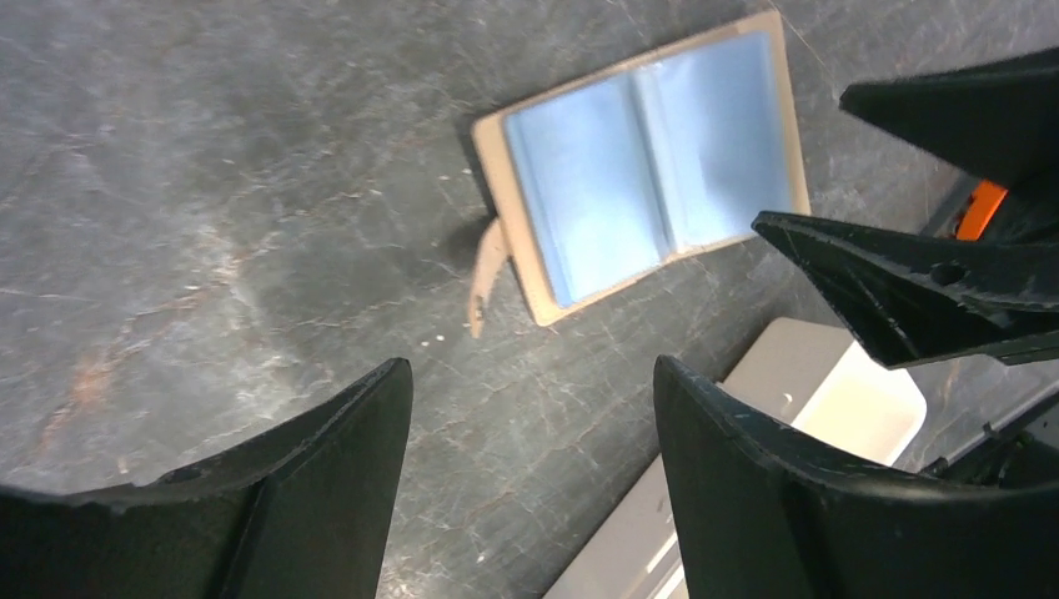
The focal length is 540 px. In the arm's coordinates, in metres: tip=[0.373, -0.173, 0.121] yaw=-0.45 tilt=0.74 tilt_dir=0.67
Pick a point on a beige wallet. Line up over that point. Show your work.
Beige wallet: pixel (508, 240)
Going straight down, the gripper lands at: (443, 291)
Offset right in the image ≈ 0.029 m
Offset up in the image ≈ 0.023 m
Image right, in the arm's axes = (cos(yaw), sin(yaw)) = (cos(-0.45), sin(-0.45)) = (0.900, -0.435)
Image up, in the arm's axes = (-sin(yaw), cos(yaw)) = (0.435, 0.900)
Move = offset right × image right + offset up × image up = 0.029 × (0.900, -0.435) + 0.023 × (0.435, 0.900) = (0.036, 0.008) m
Target = tip + move = (0.373, -0.173) + (0.036, 0.008) = (0.409, -0.165) m
Distance to move = √(0.036² + 0.008²) = 0.037 m
Already lined up (within 0.02 m)? 0.037 ≥ 0.02, so no
